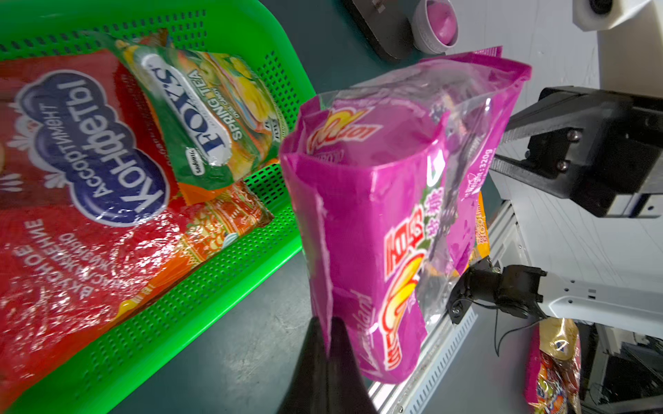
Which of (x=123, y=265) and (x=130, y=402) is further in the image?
(x=130, y=402)

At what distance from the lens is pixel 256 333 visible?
31.6 cm

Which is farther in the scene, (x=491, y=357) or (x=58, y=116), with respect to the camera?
(x=491, y=357)

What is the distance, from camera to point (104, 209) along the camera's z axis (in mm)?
172

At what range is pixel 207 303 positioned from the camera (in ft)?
0.68

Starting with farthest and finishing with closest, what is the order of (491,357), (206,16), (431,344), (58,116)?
(491,357)
(431,344)
(206,16)
(58,116)

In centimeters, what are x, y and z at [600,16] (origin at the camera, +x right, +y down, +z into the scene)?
(18.9, -12.1, 16.1)

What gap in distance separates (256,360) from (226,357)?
1.59 inches

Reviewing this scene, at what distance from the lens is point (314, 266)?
0.248 ft

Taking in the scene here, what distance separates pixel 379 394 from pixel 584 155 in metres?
0.44

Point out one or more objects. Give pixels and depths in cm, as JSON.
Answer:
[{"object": "small orange bag", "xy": [222, 222], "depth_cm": 23.5}, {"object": "blue oval logo", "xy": [72, 161], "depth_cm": 16.6}]

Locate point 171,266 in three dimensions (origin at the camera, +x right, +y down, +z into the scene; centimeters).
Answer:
(-13.8, 5.3, 20.4)

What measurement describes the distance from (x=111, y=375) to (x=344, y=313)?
21.6cm

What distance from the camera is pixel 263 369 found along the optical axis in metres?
0.32

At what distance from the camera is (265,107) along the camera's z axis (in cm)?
26.6

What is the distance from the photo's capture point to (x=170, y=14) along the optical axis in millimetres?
219

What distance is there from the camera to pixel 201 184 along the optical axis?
0.20 m
